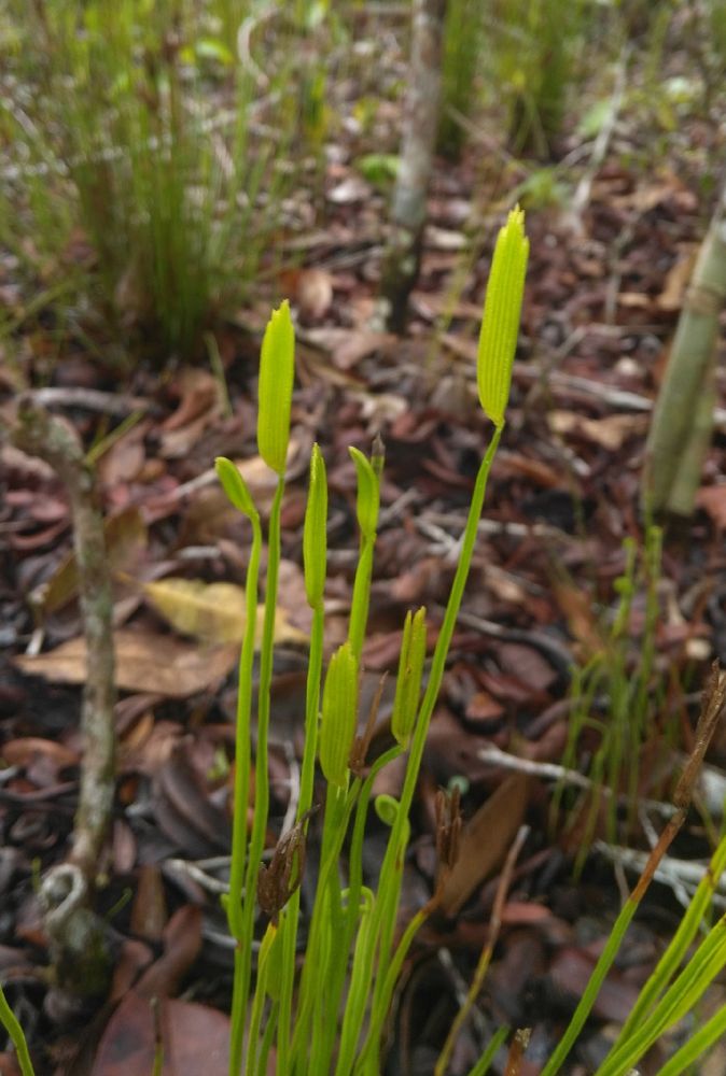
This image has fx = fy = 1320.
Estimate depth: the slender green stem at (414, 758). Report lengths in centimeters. 22.9 centimeters
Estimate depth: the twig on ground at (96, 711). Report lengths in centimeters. 33.9 centimeters
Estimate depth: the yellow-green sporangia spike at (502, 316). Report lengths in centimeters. 19.8 centimeters
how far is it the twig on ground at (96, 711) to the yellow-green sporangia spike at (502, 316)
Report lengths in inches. 7.3 inches
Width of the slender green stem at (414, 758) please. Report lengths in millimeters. 2 millimeters
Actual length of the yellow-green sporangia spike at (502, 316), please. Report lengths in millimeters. 32 millimeters
